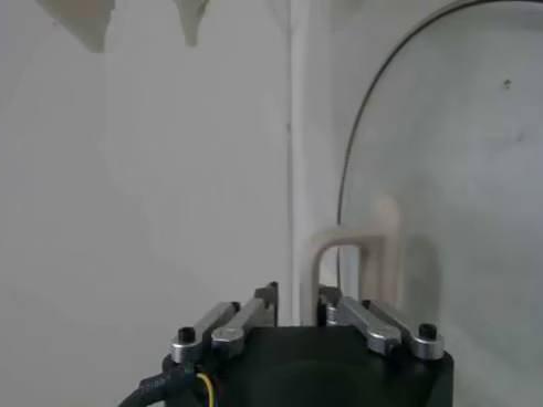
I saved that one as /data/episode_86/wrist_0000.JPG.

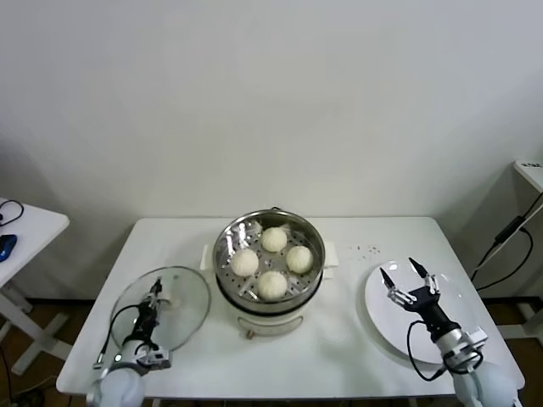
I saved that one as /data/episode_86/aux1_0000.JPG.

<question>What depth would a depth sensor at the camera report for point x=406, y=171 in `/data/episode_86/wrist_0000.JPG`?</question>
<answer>About 22.2 centimetres</answer>
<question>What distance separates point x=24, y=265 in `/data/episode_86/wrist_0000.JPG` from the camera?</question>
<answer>About 49.8 centimetres</answer>
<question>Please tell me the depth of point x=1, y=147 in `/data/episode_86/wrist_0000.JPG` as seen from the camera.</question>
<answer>About 47.6 centimetres</answer>
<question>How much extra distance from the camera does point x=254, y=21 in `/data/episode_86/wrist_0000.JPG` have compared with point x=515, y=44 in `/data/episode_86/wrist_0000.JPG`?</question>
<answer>About 38.1 centimetres</answer>
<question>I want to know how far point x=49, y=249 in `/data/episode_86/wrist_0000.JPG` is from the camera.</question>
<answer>About 50.1 centimetres</answer>
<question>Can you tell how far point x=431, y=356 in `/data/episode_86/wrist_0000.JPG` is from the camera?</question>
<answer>About 14.9 centimetres</answer>
